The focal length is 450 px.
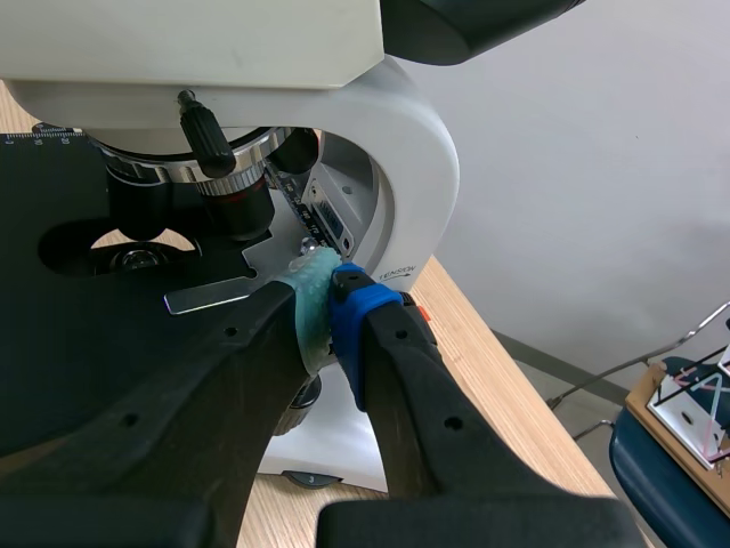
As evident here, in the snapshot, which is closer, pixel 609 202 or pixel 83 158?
pixel 83 158

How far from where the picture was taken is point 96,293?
6.25 inches

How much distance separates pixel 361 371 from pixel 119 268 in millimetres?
128

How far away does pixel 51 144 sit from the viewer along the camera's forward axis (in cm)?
19.3

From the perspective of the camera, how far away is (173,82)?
0.341 ft

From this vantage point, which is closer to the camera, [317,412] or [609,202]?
[317,412]

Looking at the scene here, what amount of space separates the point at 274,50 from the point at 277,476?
0.972ft

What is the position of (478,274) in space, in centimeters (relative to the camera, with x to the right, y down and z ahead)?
(31.0, 0.9, 130.7)

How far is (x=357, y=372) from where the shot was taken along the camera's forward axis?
107 mm

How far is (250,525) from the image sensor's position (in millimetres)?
294

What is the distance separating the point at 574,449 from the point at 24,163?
1.568ft

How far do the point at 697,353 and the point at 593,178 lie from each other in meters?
0.653

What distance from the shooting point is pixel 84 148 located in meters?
0.198

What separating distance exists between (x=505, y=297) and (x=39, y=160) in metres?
1.292

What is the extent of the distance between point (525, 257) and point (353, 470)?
3.455ft

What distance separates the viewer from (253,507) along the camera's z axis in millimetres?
302

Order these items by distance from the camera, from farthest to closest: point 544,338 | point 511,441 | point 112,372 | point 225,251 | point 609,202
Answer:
point 544,338 > point 609,202 > point 511,441 > point 225,251 > point 112,372

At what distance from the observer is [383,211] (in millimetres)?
206

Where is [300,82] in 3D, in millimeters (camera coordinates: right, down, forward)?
(-19, -49, 116)

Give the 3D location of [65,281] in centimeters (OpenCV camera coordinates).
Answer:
(-11.0, 0.4, 15.8)

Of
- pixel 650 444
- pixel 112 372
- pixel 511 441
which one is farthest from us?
pixel 650 444

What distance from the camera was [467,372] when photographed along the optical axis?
0.446 m

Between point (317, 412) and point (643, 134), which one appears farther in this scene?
point (643, 134)
